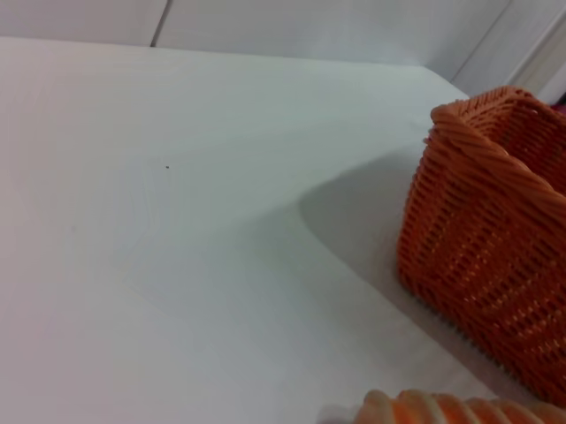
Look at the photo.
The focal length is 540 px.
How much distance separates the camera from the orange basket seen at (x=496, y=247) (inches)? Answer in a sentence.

The distance from the camera to the orange basket seen at (x=496, y=247) is 11.8 inches.

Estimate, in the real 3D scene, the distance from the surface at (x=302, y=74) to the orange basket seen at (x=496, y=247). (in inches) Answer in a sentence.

The Euclidean distance from the surface at (x=302, y=74) to the orange basket seen at (x=496, y=247) measures 13.8 inches.

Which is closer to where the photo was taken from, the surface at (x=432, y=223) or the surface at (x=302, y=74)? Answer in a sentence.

Between the surface at (x=432, y=223) and the surface at (x=302, y=74), the one more in the foreground is the surface at (x=432, y=223).

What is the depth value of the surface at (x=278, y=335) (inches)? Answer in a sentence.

Measured from the camera, the surface at (x=278, y=335) is 10.7 inches away.

